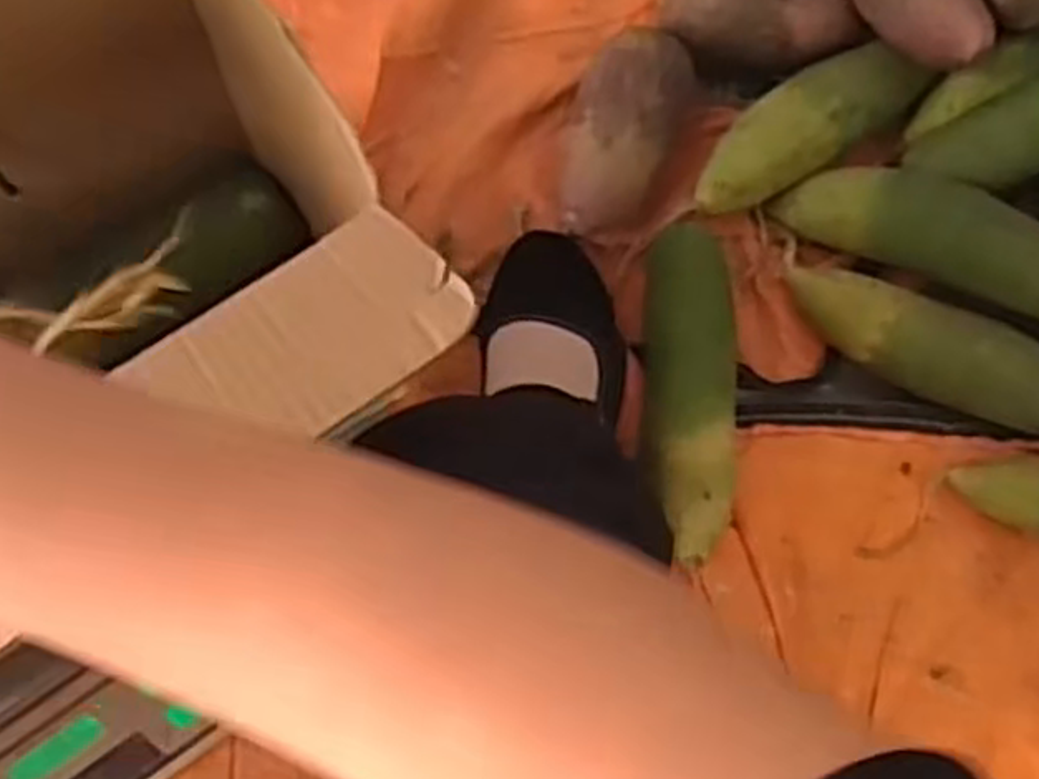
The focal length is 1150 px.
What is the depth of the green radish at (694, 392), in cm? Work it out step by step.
Edge pixels: (689, 220), (687, 566)
Real span ≈ 21.7 cm
Span in the image = √((689 − 687)² + (566 − 220)²) = 346 px
Distance = focal length × real span / span in the image = 1150 × 21.7 / 346 = 72.1 cm
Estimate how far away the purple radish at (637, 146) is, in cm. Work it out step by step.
Edge pixels: (665, 31), (579, 235)
Real span ≈ 14.5 cm
Span in the image = √((665 − 579)² + (235 − 31)²) = 221 px
Distance = focal length × real span / span in the image = 1150 × 14.5 / 221 = 75.5 cm
